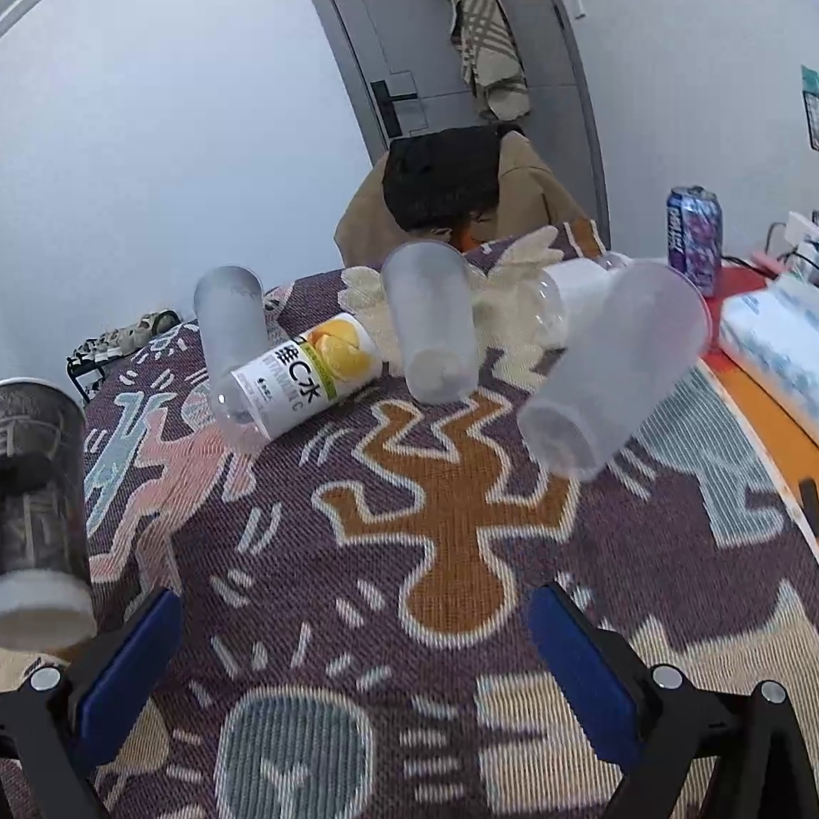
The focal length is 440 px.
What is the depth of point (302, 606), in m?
0.231
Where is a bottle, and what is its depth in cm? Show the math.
Location: (304, 375)
Edge pixels: (220, 427), (368, 334)
Apparent span = sqrt((368 - 220)^2 + (427 - 334)^2) = 175 px
Actual span: about 13.3 cm
Distance = focal length * actual span / apparent span = 440 * 13.3 / 175 = 33.4 cm
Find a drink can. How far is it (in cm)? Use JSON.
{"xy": [694, 211], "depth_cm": 27.8}
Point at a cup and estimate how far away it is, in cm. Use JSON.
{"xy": [30, 540], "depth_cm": 15.6}
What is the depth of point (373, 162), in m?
1.370
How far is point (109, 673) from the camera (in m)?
0.073
